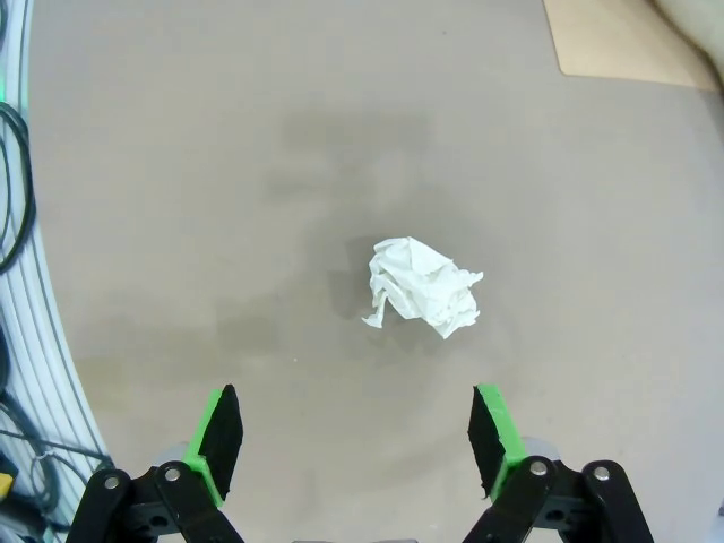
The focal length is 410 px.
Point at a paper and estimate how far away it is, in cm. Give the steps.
Position in the image: (421, 282)
Opposite edges: (370, 279), (471, 294)
Apparent size = √((471 - 370)² + (294 - 279)²) = 102 px
Real size ≈ 5.4 cm
Distance = focal length · real size / apparent size = 410 · 5.4 / 102 = 21.7 cm
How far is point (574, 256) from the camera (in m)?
0.233
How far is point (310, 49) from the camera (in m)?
0.203
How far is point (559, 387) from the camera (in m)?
0.250
